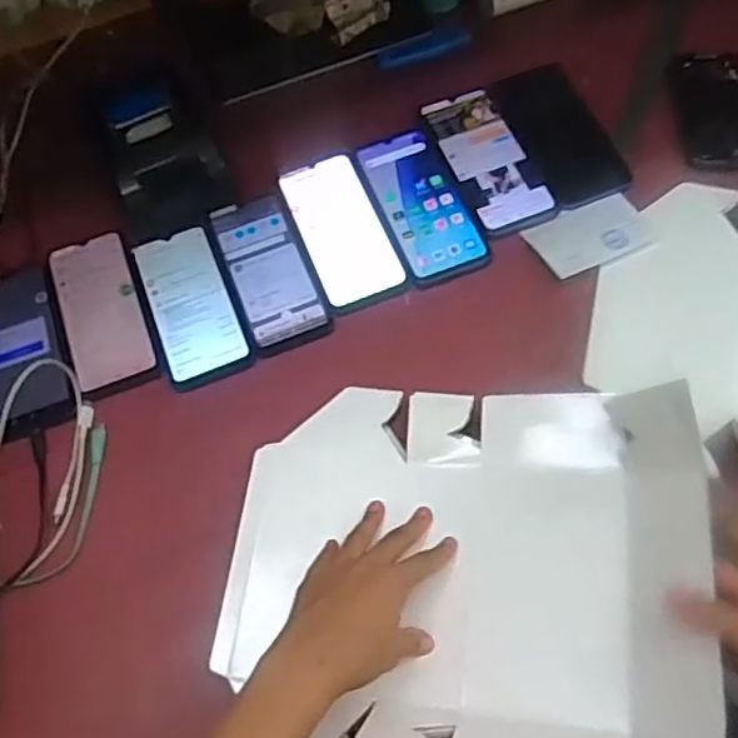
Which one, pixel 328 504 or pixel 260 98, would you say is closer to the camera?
pixel 328 504

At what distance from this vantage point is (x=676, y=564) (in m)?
0.476

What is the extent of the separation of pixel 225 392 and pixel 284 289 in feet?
0.358

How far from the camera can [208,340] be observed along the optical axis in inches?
25.57

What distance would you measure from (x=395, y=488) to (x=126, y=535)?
0.220 meters

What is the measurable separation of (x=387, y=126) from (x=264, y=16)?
0.188m

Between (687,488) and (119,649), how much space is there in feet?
1.411

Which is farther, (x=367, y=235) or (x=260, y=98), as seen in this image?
(x=260, y=98)

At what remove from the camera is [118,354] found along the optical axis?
651 millimetres

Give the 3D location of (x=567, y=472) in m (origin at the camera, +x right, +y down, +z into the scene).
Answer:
(0.151, 0.079, 0.557)

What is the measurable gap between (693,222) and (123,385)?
0.546m

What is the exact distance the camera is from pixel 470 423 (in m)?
0.591

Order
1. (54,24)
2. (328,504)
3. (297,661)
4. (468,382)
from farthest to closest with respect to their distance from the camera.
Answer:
(54,24) → (468,382) → (328,504) → (297,661)

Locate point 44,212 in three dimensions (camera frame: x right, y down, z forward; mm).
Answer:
(-317, -153, 714)

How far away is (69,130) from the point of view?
682mm

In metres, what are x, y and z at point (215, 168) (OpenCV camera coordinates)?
(-0.146, -0.191, 0.696)

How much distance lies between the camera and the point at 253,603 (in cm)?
53.9

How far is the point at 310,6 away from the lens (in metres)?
0.817

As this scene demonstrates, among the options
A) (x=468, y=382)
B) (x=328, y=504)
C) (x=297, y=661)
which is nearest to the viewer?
(x=297, y=661)

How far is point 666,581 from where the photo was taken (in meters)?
0.474

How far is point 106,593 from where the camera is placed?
56.9 centimetres

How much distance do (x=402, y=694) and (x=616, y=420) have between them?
10.00 inches

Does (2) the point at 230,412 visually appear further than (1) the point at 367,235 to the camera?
No
